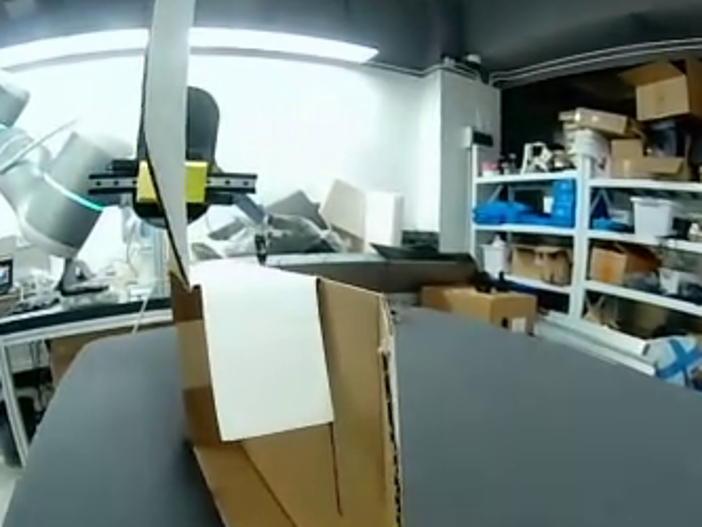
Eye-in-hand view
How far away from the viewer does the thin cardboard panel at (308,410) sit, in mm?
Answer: Somewhere near 133 millimetres.
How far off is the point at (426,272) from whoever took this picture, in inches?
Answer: Maybe 93.9 inches.
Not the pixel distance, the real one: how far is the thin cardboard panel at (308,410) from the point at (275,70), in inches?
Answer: Close to 144.0 inches.
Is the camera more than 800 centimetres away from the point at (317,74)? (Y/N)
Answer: N
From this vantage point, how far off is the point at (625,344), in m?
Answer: Close to 2.127 metres.
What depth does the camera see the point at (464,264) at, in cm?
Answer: That's 246.5 centimetres.
